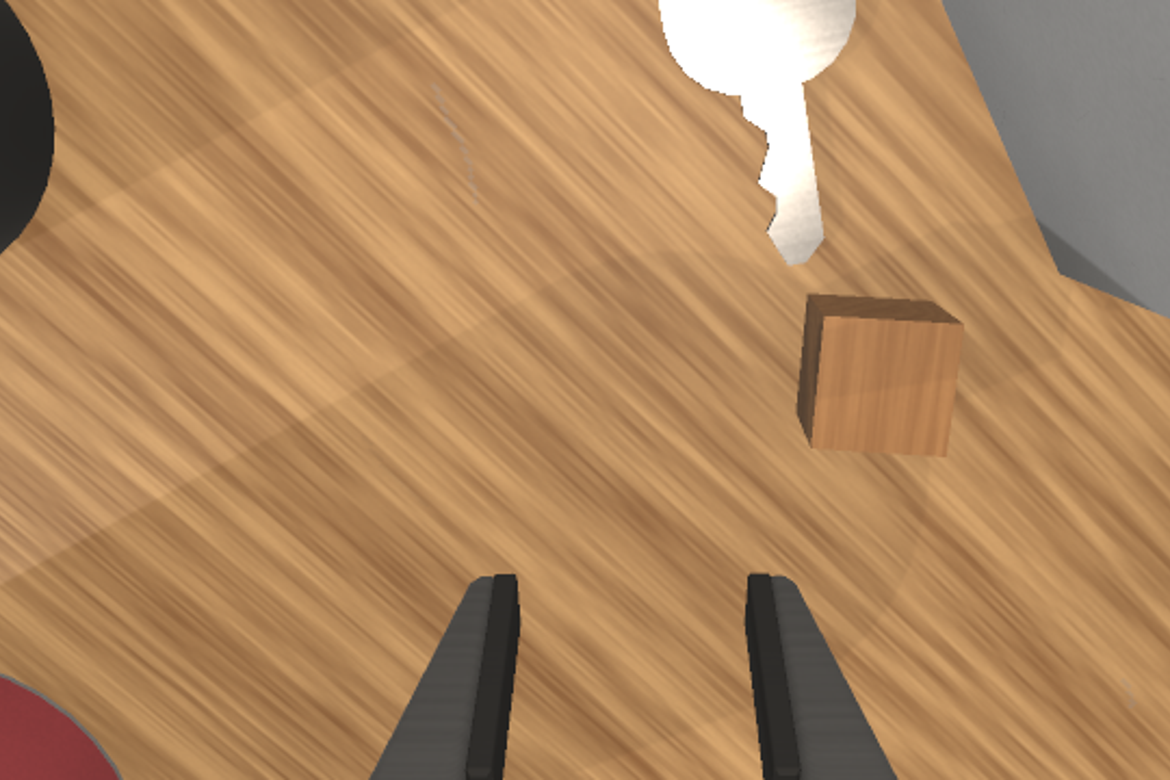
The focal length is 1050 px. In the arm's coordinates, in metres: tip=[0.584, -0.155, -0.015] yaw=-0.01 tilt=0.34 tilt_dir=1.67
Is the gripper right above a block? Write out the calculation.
Block: pixel (878, 375)
Where the gripper would land: (645, 455)
Gap right in the picture ≈ 0.031 m
Gap up in the picture ≈ 0.017 m
Picture right, in the arm's axes = (cos(yaw), sin(yaw)) = (cos(-0.01), sin(-0.01)) = (1.000, -0.010)
Picture up, in the arm's axes = (-sin(yaw), cos(yaw)) = (0.010, 1.000)
Move = gap right · picture right + gap up · picture up = 0.031 · (1.000, -0.010) + 0.017 · (0.010, 1.000) = (0.031, 0.017) m
Goal = tip + move = (0.584, -0.155) + (0.031, 0.017) = (0.615, -0.138) m
Length of the move = √(0.031² + 0.017²) = 0.035 m
Lined up (within 0.02 m)? 0.035 ≥ 0.02, so no
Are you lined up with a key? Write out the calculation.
Key: pixel (768, 87)
Where the gripper would land: (645, 455)
Gap right in the picture ≈ 0.016 m
Gap up in the picture ≈ 0.055 m
Picture right, in the arm's axes = (cos(yaw), sin(yaw)) = (cos(-0.01), sin(-0.01)) = (1.000, -0.010)
Picture up, in the arm's axes = (-sin(yaw), cos(yaw)) = (0.010, 1.000)
Move = gap right · picture right + gap up · picture up = 0.016 · (1.000, -0.010) + 0.055 · (0.010, 1.000) = (0.017, 0.055) m
Goal = tip + move = (0.584, -0.155) + (0.017, 0.055) = (0.601, -0.100) m
Length of the move = √(0.017² + 0.055²) = 0.058 m
Lined up (within 0.02 m)? 0.058 ≥ 0.02, so no
